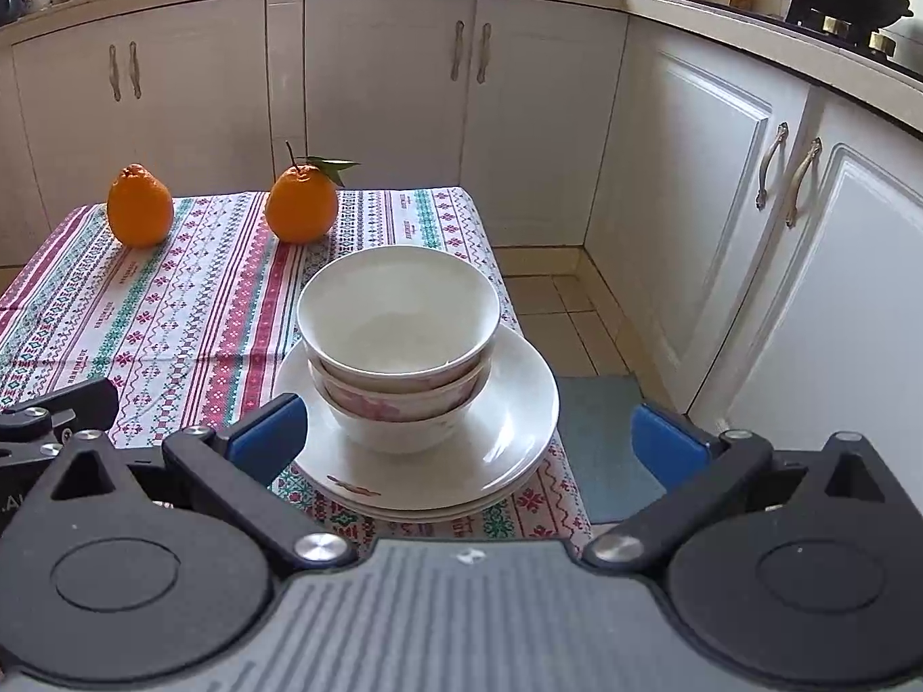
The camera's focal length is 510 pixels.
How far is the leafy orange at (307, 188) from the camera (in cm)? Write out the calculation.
Real size ≈ 9.5 cm
Opposite edges: (289, 243), (319, 157)
Size in pixels = √((319 − 289)² + (243 − 157)²) = 91 px
Distance = focal length × real size / size in pixels = 510 × 9.5 / 91 = 53.2 cm
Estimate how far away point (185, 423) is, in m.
0.318
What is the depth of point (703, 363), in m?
0.880
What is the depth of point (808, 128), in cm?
58.1
